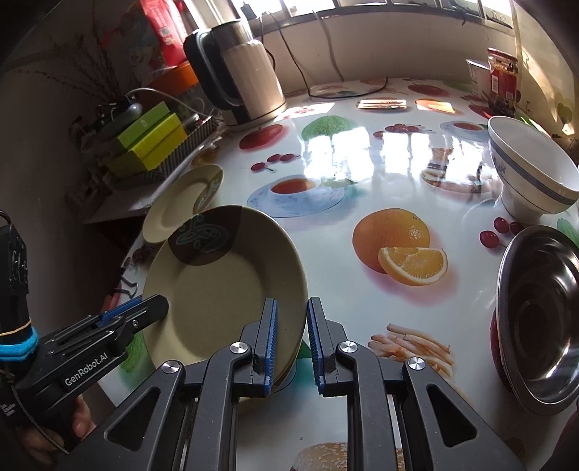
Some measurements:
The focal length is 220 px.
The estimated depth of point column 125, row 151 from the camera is 38.6 cm.
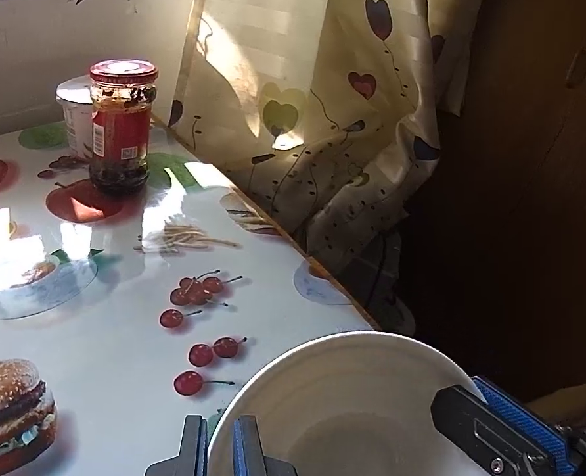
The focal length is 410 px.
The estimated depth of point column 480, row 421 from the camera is 12.0 cm.
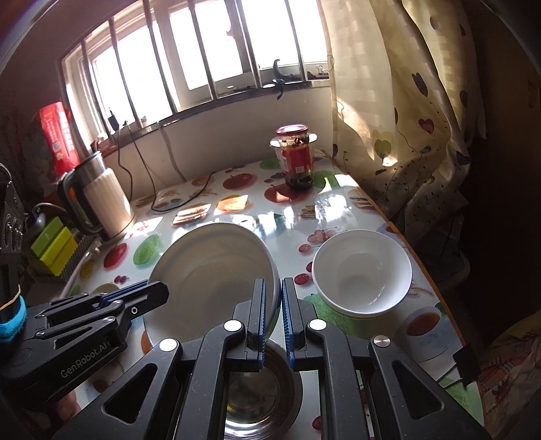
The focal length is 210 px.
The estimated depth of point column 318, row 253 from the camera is 22.9 cm.
